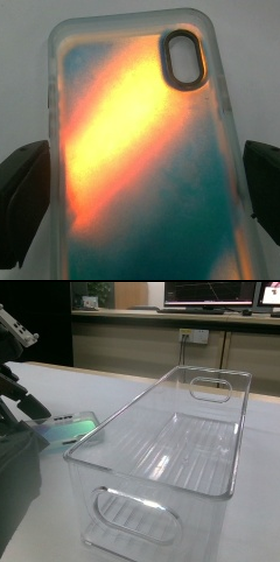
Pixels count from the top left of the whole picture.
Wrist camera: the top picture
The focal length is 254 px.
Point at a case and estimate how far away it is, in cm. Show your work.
Pixel: (137, 169)
Opposite edges: (50, 145), (238, 143)
Apparent size = √((238 - 50)² + (145 - 143)²) = 188 px
Physical size ≈ 6.8 cm
Depth = focal length × physical size / apparent size = 254 × 6.8 / 188 = 9.2 cm
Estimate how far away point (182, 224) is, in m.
0.083
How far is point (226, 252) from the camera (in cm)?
8.1
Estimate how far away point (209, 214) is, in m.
0.084
